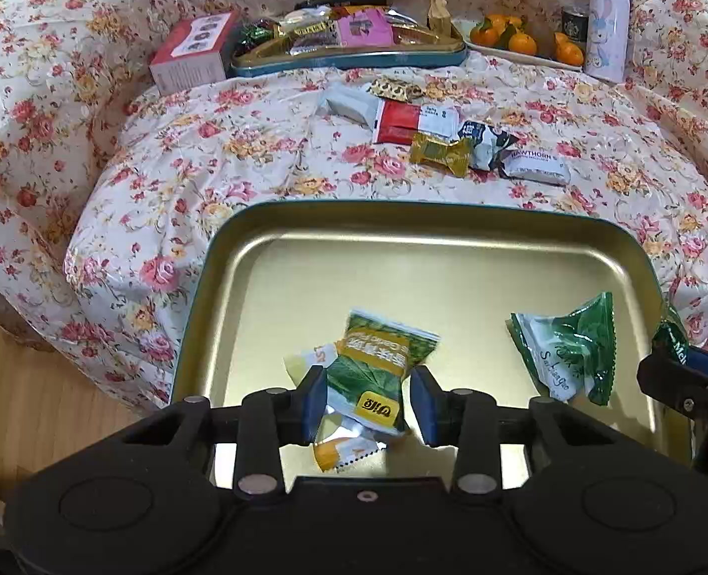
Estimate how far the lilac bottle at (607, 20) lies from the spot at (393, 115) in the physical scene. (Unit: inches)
15.0 in
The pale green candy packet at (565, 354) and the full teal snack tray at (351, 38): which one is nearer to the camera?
the pale green candy packet
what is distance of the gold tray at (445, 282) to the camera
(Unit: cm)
24.0 cm
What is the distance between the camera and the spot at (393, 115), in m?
0.311 m
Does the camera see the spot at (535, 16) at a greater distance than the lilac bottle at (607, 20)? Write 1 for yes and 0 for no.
1
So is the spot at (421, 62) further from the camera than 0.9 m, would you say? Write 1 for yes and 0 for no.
0
